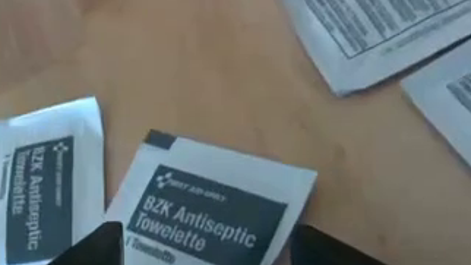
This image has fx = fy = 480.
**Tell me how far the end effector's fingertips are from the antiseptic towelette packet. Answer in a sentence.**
From the end effector fingertips to the antiseptic towelette packet it is 0.3 in.

